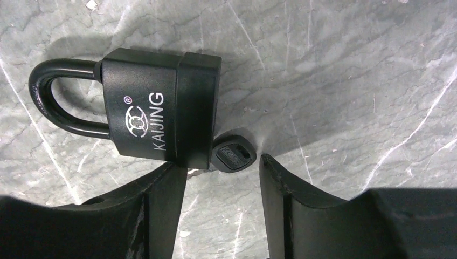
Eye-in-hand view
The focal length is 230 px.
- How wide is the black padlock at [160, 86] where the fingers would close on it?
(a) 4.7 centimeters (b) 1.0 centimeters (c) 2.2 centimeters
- a
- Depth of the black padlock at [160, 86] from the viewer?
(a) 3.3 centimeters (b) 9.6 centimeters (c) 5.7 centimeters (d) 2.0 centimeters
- b
